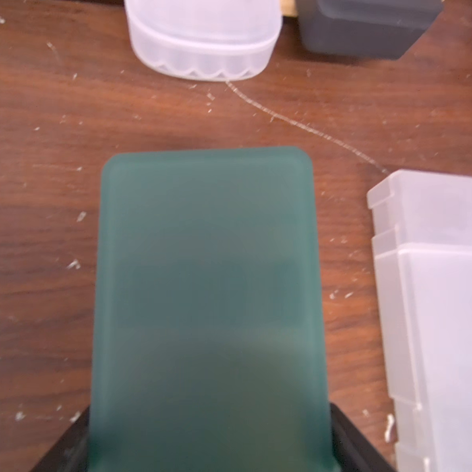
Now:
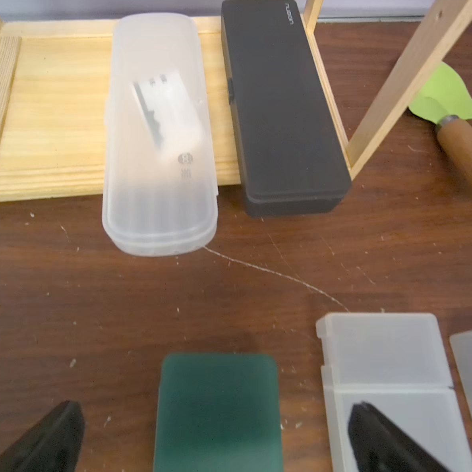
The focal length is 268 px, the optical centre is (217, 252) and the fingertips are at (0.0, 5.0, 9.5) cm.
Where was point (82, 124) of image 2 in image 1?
out of view
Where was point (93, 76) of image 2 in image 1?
out of view
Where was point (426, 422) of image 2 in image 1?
out of view
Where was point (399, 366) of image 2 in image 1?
[464, 228]
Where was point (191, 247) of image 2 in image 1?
[241, 70]
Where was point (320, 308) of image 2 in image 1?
[371, 179]
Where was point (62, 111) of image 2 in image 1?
out of view
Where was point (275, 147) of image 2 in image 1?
out of view
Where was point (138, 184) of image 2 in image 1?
out of view
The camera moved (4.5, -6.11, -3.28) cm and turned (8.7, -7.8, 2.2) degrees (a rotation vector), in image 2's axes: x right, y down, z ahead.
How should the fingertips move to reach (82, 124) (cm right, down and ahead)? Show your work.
Match in image 1: out of view, so can't triangulate
Depth ≈ 21.4 cm
Right of the camera ≈ -10.8 cm
Down from the camera ≈ -9.6 cm
From the fingertips = (right, down, depth) − fingertips = (-10.8, -9.6, 21.4) − (0.0, 5.0, 9.5) = (-10.8, -14.6, 11.9) cm
Is that point where the fingertips would close? no
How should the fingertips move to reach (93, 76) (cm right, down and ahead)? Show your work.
Match in image 1: out of view, so can't triangulate
Depth ≈ 23.3 cm
Right of the camera ≈ -10.8 cm
Down from the camera ≈ -14.4 cm
From the fingertips = (right, down, depth) − fingertips = (-10.8, -14.4, 23.3) − (0.0, 5.0, 9.5) = (-10.8, -19.4, 13.8) cm
Is that point where the fingertips would close? no
